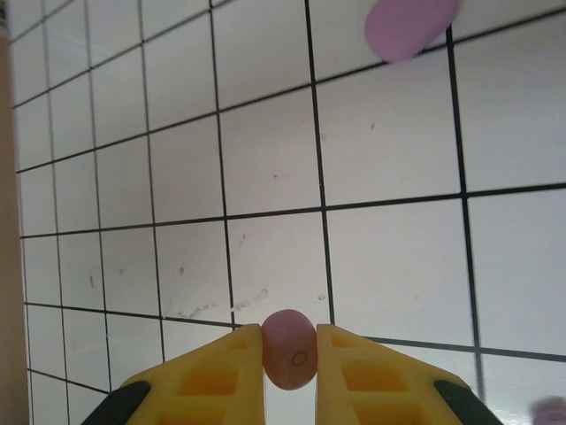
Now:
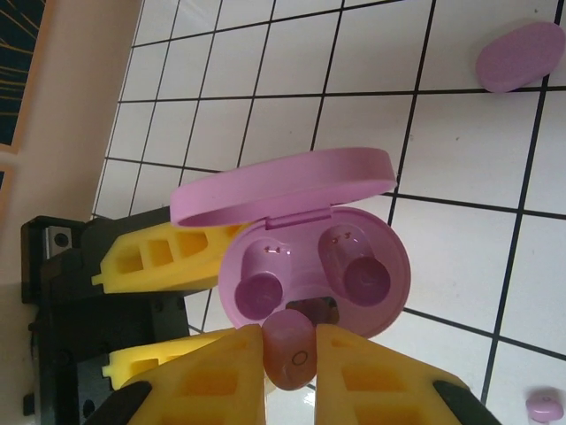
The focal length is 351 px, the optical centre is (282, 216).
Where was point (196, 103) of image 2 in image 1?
[93, 154]
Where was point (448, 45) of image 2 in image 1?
[333, 19]
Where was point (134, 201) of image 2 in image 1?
[63, 278]
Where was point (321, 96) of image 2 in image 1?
[216, 114]
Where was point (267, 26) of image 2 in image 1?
[140, 48]
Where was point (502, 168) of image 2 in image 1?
[431, 149]
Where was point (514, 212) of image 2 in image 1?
[458, 198]
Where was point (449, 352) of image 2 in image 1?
hidden
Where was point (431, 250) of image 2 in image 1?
[379, 263]
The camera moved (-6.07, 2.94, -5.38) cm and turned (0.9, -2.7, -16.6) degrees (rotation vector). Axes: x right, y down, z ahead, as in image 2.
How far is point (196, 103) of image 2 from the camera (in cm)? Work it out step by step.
Same point in image 1: (93, 154)
Lens distortion: small
Without the rotation = (93, 154) rotated by (-0.9, 2.7, 16.6) degrees = (138, 113)
Disparity in x = 138 - 196 = -58 px
Pixels from centre = 138 - 282 = -144 px
Depth = (focal length × move right - pixels from centre × move ahead) / disparity = (351 × (-6.07) - (-144) × (-5.38)) / (-58) = (-2130.57 - 774.72) / (-58) = -2905.29 / (-58) = 50.1 cm
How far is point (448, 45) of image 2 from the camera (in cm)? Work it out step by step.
Same point in image 1: (333, 19)
Lens distortion: small
Without the rotation = (333, 19) rotated by (-0.9, 2.7, 16.6) degrees = (403, 49)
Disparity in x = 403 - 448 = -45 px
Pixels from centre = 403 - 282 = 121 px
Depth = (focal length × move right - pixels from centre × move ahead) / disparity = (351 × (-6.07) - 121 × (-5.38)) / (-45) = (-2130.57 - (-650.98)) / (-45) = -1479.59 / (-45) = 32.9 cm
